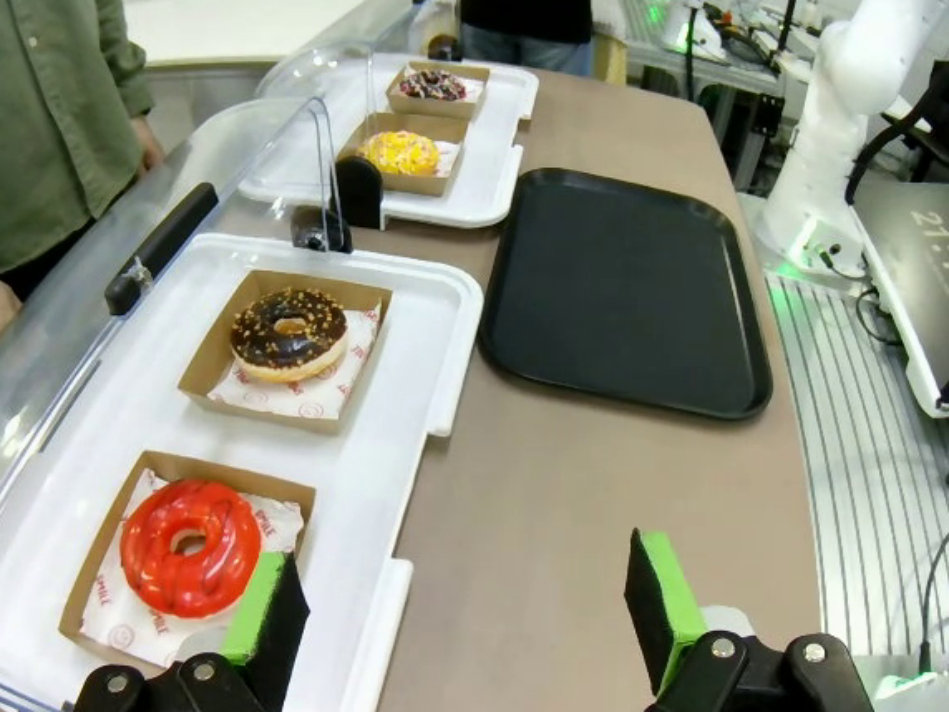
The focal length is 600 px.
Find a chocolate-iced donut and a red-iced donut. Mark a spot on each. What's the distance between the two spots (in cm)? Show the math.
Chocolate-iced donut: at (291, 334), depth ≈ 46.0 cm
Red-iced donut: at (198, 583), depth ≈ 31.7 cm
Offset across the image ≈ 15.4 cm
Depth offset = 46.0 − 31.7 = 14.3 cm
Distance = √(offset across the image² + depth offset²) = √(15.4² + 14.3²) = 21.0 cm
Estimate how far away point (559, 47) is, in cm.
103.8
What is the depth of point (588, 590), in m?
0.359
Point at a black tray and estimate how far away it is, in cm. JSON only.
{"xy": [619, 287], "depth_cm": 55.4}
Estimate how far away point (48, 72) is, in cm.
51.4
